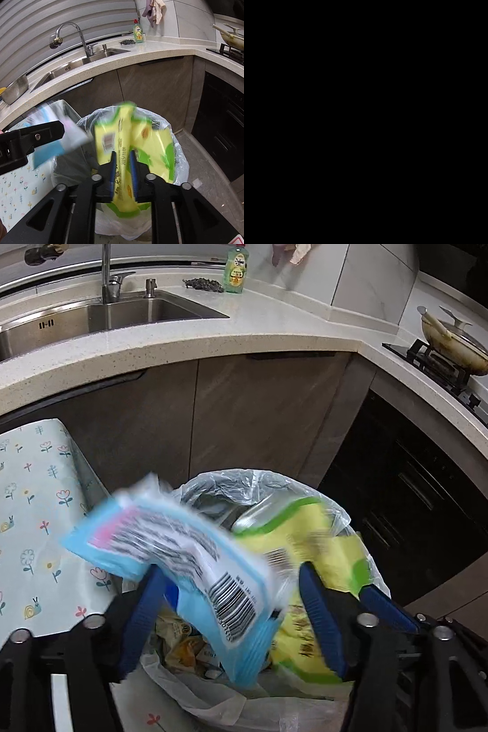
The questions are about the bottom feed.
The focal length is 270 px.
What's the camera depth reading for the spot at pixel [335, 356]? 666 mm
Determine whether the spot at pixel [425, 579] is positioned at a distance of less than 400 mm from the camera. no
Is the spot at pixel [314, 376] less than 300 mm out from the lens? no
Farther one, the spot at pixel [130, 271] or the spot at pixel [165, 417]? the spot at pixel [130, 271]
